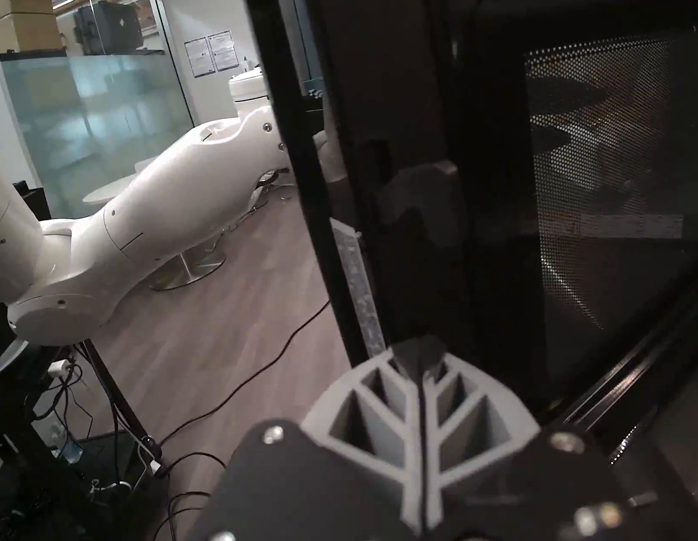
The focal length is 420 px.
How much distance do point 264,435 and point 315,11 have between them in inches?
3.51

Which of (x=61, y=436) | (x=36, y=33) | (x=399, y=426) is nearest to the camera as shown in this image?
(x=399, y=426)

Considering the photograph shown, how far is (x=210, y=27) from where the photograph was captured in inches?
170.89

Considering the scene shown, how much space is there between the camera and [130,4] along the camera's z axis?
12.727 ft

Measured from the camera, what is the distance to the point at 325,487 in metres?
0.067

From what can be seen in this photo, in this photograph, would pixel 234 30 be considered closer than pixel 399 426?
No

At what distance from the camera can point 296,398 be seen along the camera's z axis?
1681mm

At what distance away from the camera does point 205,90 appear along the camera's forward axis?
4.635m

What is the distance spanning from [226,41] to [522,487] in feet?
17.072

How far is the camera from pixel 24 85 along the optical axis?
260.3 centimetres

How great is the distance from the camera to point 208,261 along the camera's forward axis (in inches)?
131.23

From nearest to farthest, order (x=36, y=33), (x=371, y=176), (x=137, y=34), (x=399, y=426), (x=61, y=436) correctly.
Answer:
(x=399, y=426), (x=371, y=176), (x=61, y=436), (x=36, y=33), (x=137, y=34)

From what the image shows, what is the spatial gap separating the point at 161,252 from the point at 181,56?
501.3 centimetres

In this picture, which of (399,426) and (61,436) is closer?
(399,426)

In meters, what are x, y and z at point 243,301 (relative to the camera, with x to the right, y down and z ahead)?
(-0.641, 0.182, 2.595)

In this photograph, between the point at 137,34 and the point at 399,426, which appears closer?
the point at 399,426

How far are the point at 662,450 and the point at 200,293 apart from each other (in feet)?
9.419

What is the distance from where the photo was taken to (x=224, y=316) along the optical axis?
2460 millimetres

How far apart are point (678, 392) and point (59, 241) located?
561 mm

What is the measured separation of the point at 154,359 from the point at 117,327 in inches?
26.55

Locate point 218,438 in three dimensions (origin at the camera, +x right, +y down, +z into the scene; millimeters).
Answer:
(-492, 622, 1596)

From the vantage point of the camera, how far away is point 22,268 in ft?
1.270

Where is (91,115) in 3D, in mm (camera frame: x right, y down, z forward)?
(-2096, -1213, 3273)
